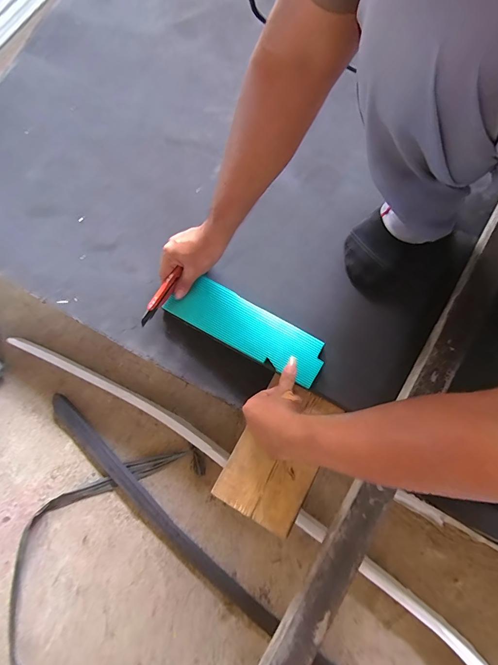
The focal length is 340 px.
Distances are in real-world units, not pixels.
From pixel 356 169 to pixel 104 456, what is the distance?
0.716 meters

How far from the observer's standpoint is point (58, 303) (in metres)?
0.604

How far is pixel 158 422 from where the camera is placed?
0.695 meters

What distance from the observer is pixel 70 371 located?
0.701 m

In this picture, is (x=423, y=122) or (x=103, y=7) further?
(x=103, y=7)

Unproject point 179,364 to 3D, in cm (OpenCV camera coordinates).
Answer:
(-12.0, 5.5, 59.3)

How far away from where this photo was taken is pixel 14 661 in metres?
0.583

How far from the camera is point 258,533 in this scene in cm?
64.0

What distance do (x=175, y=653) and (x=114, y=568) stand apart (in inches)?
6.82

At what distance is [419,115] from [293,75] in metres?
0.173

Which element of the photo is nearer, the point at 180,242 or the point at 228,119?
the point at 180,242

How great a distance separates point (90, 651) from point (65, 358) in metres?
0.518

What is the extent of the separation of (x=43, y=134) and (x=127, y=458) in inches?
27.11

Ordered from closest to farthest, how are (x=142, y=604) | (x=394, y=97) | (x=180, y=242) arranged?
1. (x=394, y=97)
2. (x=180, y=242)
3. (x=142, y=604)

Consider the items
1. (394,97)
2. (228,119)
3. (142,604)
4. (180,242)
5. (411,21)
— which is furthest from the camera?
(228,119)

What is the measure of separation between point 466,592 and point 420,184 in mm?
702

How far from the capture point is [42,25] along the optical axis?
2.476 feet

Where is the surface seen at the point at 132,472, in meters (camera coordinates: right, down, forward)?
(-0.226, 0.271, 0.664)

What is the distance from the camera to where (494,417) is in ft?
0.791

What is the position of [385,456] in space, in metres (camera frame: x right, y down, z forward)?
(0.118, 0.107, 0.297)

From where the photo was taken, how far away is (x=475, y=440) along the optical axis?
9.44 inches

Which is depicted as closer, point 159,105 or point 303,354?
point 303,354

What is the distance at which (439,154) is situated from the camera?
11.45 inches
